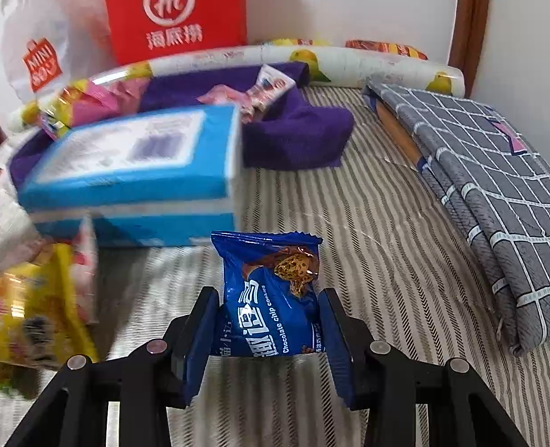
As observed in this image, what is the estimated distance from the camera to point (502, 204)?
156 millimetres

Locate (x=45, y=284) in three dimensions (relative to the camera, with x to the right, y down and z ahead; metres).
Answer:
(-0.108, 0.029, 0.094)

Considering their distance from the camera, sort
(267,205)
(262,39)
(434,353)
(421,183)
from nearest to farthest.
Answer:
(434,353) < (267,205) < (421,183) < (262,39)

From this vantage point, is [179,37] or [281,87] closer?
[281,87]

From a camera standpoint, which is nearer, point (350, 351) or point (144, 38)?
point (350, 351)

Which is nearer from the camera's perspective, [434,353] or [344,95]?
[434,353]

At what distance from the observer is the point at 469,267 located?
0.15 meters

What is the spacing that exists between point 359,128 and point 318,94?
0.393 ft

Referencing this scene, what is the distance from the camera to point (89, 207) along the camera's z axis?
0.14 metres

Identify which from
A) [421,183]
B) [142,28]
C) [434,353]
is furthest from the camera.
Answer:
[142,28]

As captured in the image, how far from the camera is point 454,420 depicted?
0.04 m

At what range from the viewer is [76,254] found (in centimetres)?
14.1

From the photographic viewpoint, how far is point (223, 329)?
10.2 centimetres

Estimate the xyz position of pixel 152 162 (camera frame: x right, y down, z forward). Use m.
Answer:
(-0.065, -0.033, 0.134)

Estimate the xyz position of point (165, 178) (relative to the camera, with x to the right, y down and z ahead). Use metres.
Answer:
(-0.055, -0.023, 0.129)

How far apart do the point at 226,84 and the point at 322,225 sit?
26.9 centimetres

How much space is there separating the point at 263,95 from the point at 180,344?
0.26 m

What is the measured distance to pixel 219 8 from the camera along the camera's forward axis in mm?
319

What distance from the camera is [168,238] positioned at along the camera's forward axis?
159 mm

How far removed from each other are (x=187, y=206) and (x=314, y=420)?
12.4 cm

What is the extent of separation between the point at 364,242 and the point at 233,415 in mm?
128

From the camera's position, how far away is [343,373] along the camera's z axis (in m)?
0.07

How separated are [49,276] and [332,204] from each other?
183mm
